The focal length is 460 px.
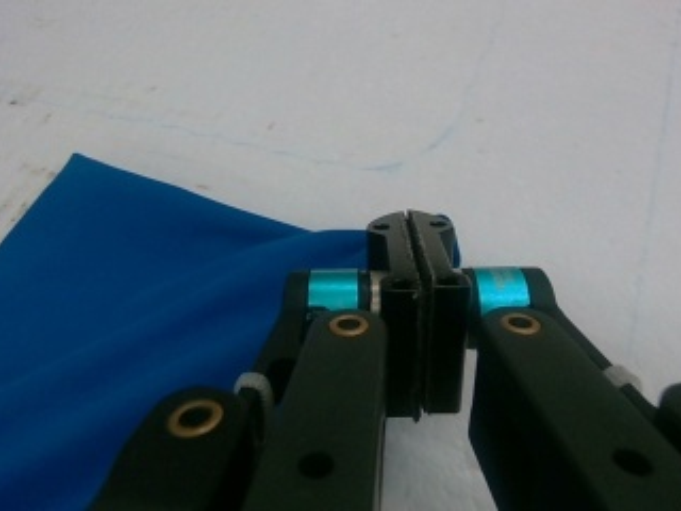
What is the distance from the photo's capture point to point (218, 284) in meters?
0.149

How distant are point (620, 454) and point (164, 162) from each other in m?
0.194

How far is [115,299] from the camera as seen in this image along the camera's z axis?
162mm

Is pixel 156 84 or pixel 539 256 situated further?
pixel 156 84

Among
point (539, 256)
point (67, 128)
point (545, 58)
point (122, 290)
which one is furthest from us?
point (67, 128)

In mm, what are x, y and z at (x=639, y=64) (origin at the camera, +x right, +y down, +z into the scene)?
(118, -75, 176)

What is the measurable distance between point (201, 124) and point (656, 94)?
0.185 metres

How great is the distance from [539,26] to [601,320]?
0.139 m

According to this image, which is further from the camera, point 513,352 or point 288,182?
point 288,182

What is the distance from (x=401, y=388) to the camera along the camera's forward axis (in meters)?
0.090

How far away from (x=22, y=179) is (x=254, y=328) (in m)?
0.152

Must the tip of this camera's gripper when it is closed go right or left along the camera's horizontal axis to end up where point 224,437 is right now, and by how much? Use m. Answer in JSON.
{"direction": "left", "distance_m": 0.027}

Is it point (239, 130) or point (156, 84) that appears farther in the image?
point (156, 84)

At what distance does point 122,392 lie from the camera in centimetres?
14.1

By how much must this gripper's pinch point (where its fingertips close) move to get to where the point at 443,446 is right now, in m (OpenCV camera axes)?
(0.014, 0.044, 0.009)

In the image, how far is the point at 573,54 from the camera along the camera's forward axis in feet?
0.611

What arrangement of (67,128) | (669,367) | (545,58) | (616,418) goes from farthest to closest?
(67,128) → (545,58) → (669,367) → (616,418)

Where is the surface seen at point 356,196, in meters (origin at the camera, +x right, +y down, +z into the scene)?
(0.006, -0.022, 0.170)

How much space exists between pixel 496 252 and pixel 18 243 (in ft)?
0.594

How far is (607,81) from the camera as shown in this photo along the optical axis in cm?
17.5

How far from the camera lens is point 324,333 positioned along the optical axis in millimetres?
73

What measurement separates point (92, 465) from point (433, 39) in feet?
0.676

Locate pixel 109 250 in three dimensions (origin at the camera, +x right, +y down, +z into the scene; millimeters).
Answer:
(-84, -2, 172)

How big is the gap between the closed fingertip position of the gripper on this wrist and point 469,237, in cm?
5.1

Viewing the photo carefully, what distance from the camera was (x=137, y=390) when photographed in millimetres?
136

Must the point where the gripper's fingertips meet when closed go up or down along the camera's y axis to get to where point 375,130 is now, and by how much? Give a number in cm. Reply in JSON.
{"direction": "up", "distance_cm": 5.7}

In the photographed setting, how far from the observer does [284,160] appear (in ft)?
0.615
